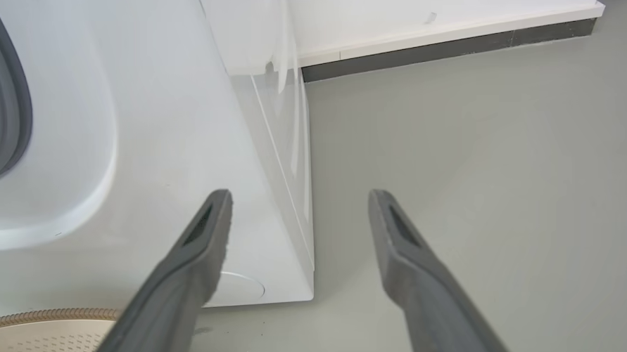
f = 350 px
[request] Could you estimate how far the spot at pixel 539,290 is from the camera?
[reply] 46.3 cm.
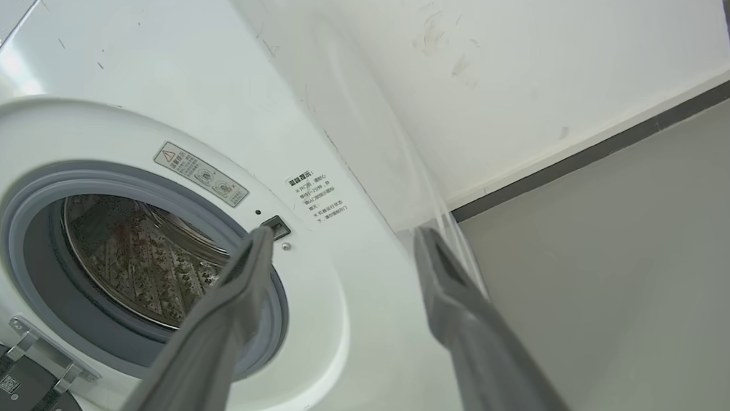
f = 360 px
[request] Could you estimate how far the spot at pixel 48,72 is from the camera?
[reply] 25.0 cm.
